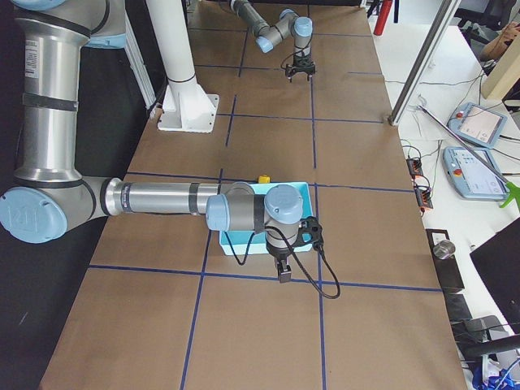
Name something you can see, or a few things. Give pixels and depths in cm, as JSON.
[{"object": "black power strip", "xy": [422, 192], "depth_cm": 129.3}, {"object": "red fire extinguisher", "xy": [382, 18], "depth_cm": 203.4}, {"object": "silver rod white stand", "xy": [510, 190], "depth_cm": 127.6}, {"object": "aluminium frame post", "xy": [445, 12], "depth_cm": 102.1}, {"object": "steel cup", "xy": [444, 249], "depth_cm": 108.3}]
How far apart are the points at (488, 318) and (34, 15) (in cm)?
147.8
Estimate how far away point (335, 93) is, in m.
1.580
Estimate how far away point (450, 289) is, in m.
1.067
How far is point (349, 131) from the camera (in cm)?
142.1
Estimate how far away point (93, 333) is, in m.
0.918
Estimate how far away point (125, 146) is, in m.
1.460
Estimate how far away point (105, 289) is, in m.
0.995
